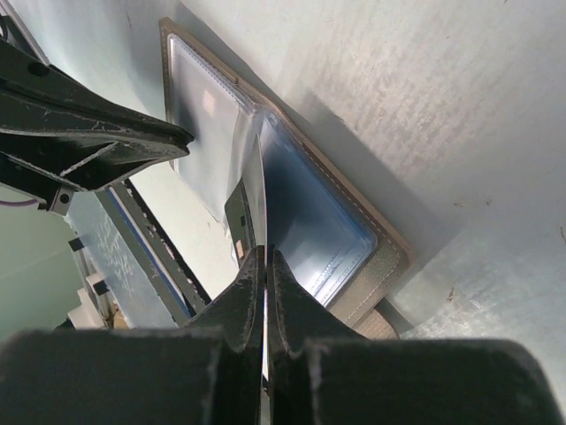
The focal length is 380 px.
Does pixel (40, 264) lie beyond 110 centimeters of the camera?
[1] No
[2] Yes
[2]
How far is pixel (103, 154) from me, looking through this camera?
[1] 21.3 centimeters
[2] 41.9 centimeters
[1]
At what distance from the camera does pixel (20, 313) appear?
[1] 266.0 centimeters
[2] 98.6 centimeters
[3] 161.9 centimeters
[3]
